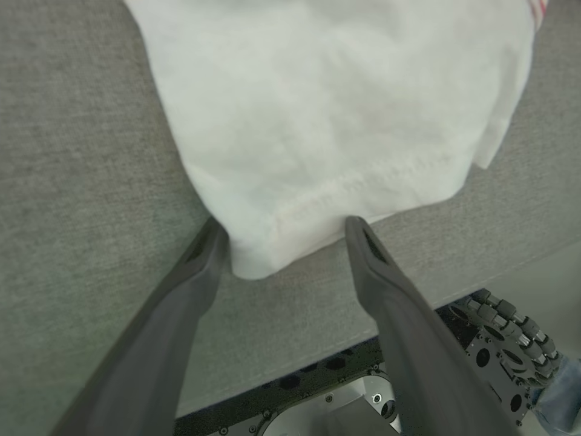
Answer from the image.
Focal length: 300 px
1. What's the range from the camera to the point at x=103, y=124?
Around 71 millimeters
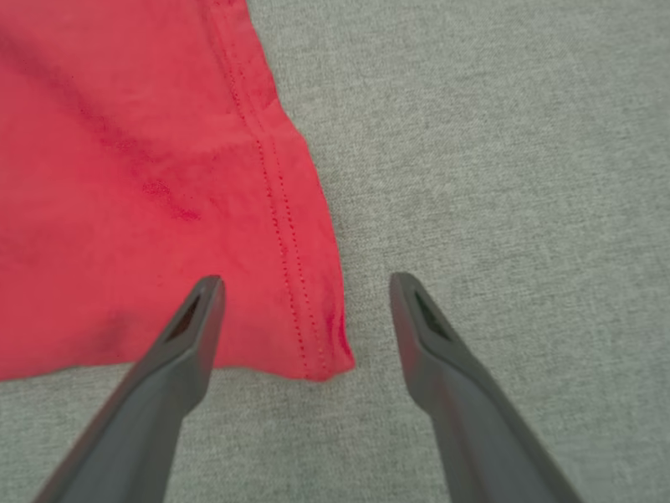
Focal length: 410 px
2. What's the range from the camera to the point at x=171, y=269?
Around 137 millimeters
